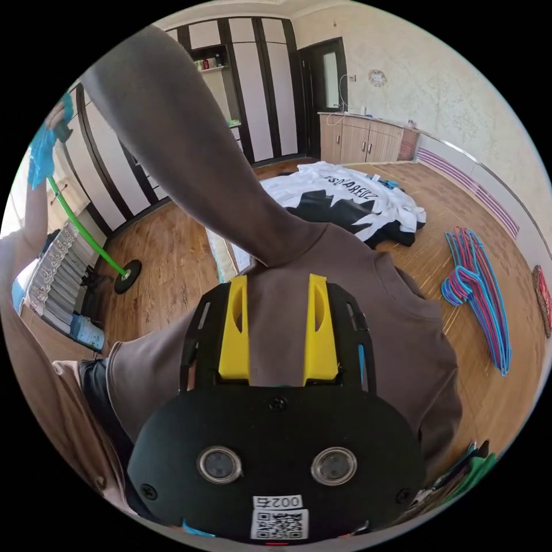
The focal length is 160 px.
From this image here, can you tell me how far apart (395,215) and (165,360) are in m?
0.670

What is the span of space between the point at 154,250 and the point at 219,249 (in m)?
1.632

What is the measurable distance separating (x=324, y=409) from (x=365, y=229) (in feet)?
1.449

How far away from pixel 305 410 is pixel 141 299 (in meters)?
1.639

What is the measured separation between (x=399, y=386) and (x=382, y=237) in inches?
14.67

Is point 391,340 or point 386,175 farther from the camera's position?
point 386,175

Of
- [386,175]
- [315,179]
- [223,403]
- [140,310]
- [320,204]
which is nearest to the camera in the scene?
[223,403]

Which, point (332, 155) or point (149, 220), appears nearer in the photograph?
point (332, 155)

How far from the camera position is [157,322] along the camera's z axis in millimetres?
979

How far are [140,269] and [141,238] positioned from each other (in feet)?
2.507

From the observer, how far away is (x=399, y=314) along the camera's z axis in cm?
25.4

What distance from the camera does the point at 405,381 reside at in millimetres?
181

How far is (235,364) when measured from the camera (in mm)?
62

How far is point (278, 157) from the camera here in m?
2.537

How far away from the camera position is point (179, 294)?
1.101 m

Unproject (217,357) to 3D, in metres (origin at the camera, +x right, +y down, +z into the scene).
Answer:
(-0.027, 0.034, 0.064)

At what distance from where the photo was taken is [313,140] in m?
2.318

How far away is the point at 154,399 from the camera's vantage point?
0.584 ft

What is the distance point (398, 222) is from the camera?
38.3 centimetres

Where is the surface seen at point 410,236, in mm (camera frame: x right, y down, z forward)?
(391, -130, 371)

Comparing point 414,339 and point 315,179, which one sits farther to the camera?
point 315,179

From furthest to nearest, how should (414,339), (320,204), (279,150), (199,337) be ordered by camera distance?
(279,150)
(320,204)
(414,339)
(199,337)

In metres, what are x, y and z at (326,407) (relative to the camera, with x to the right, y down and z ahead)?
(0.017, 0.043, 0.043)
